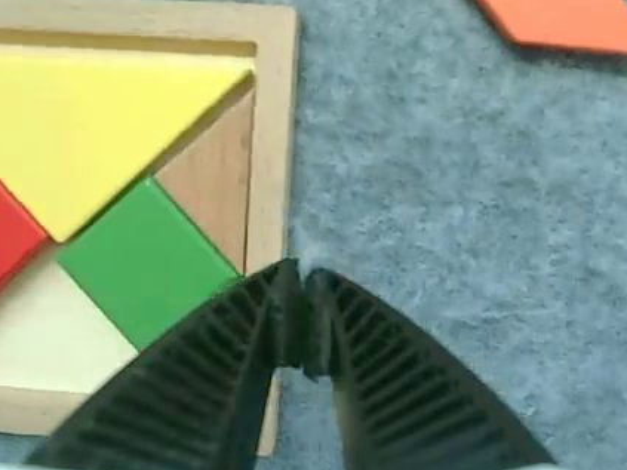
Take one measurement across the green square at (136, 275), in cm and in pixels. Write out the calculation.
True span ≈ 3.4 cm
Edges: (101, 308), (194, 223)
Span in the image = sqrt((194 - 101)^2 + (308 - 223)^2) = 126 px
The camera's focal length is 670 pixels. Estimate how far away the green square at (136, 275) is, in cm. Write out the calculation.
Depth = focal length * true span / span in the image = 670 * 3.4 / 126 = 18.1 cm
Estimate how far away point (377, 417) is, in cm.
8.8
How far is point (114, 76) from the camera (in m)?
0.17
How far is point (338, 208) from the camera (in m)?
0.18
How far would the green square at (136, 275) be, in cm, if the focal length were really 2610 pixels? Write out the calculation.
Depth = focal length * true span / span in the image = 2610 * 3.4 / 126 = 70.4 cm
